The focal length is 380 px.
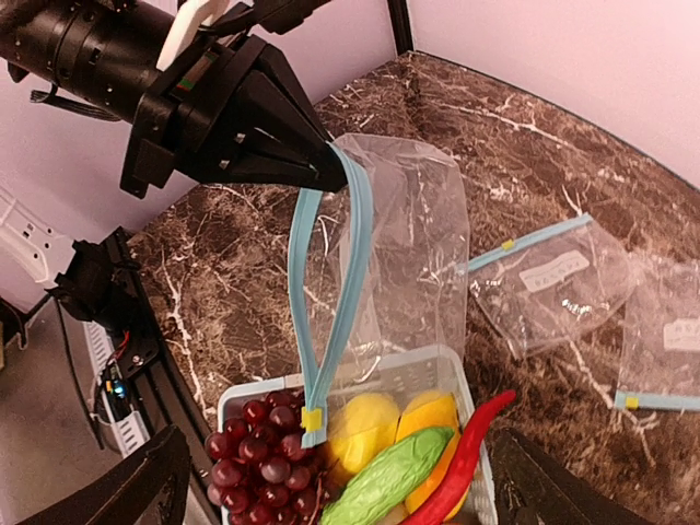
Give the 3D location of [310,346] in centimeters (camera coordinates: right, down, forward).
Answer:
(-1.6, 4.5, 20.1)

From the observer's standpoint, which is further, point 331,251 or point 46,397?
point 46,397

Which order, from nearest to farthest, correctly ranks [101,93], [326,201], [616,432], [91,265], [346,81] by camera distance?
[101,93] < [326,201] < [616,432] < [91,265] < [346,81]

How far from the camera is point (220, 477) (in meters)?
0.219

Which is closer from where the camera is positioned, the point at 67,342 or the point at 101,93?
the point at 101,93

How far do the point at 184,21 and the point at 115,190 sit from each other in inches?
23.14

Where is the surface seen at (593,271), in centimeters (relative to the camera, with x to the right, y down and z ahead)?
(28.2, 0.9, 35.3)

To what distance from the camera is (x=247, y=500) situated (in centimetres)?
21.9

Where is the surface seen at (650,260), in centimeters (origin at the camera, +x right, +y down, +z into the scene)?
(36.1, -0.3, 33.3)

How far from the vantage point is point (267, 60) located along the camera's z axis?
0.498 ft

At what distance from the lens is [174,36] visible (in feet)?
0.377

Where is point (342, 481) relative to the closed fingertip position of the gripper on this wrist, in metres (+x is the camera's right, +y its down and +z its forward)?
(0.002, 0.124, 0.175)

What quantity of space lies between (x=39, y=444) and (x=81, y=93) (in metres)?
0.562

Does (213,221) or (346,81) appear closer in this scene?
(213,221)

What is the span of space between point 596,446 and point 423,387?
0.192m

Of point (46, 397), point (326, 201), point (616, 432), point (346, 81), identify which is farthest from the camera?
point (346, 81)

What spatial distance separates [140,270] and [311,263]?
452 millimetres

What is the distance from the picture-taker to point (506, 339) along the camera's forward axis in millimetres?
351

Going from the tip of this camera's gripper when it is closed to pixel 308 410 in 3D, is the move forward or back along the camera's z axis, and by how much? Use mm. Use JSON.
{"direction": "forward", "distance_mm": 111}

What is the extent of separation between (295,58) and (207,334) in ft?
1.727

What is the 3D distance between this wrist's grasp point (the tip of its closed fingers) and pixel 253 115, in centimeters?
13.1

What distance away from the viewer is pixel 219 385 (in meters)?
0.403

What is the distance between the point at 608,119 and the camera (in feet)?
1.576

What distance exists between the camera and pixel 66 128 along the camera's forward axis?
0.463 m

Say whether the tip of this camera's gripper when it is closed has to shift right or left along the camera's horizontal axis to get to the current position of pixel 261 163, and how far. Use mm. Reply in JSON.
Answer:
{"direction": "left", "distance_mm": 40}

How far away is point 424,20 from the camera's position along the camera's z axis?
0.666 m

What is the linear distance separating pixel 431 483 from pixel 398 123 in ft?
1.721
